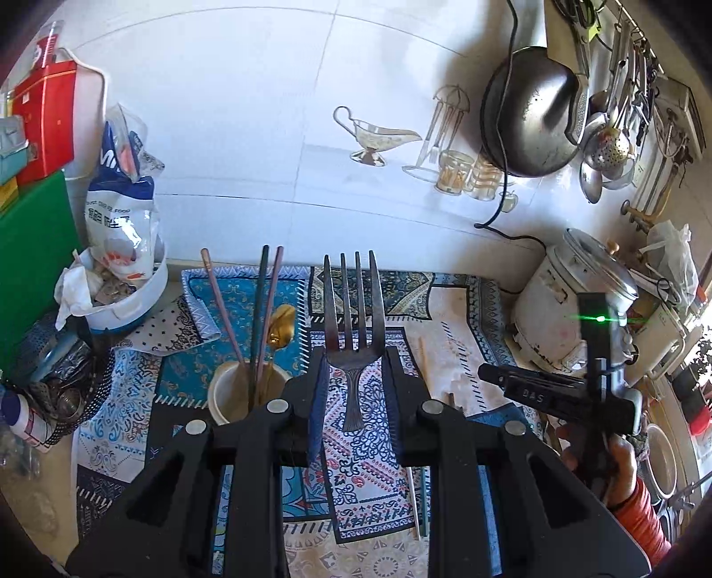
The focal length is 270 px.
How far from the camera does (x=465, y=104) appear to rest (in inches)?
12.84

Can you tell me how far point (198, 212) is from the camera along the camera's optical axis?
1.242ft

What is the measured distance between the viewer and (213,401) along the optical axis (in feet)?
0.737

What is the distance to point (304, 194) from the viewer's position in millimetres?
398

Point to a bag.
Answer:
[122,231]

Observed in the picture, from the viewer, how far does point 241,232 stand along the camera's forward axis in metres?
0.421

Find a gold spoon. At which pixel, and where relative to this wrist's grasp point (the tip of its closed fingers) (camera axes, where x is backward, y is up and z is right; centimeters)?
[280,329], offset (-14.3, -0.9, -7.9)

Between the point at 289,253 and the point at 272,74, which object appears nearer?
the point at 272,74

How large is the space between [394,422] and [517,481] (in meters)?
0.045

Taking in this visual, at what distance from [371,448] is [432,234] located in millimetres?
372

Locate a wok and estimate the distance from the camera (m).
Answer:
[534, 116], 0.271 m

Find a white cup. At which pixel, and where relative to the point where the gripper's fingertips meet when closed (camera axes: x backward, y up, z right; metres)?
[227, 391], offset (-0.122, -0.078, -0.138)

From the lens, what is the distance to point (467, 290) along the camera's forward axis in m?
0.571

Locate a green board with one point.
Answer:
(31, 248)

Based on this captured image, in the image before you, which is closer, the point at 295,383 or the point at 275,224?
the point at 295,383

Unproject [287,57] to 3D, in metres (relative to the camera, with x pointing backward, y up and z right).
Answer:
(-0.254, 0.298, -0.090)

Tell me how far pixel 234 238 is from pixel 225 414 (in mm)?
291

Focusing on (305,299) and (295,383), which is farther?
(305,299)

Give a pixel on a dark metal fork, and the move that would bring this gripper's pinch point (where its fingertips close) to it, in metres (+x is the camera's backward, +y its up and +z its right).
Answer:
[355, 360], offset (0.006, 0.000, 0.000)

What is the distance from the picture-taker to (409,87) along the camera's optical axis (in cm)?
30.5

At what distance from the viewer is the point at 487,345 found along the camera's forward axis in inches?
20.60

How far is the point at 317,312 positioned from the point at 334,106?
13.27 inches

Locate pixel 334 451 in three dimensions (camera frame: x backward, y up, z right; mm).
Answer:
(-302, -209, -28)
